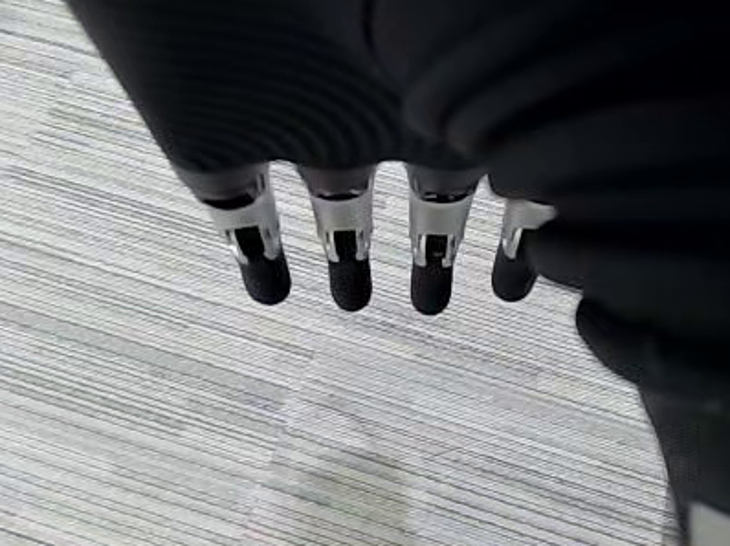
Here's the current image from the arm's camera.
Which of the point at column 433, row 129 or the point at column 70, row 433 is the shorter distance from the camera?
point at column 433, row 129
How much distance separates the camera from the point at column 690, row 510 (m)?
0.071
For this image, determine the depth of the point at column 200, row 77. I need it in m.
0.075
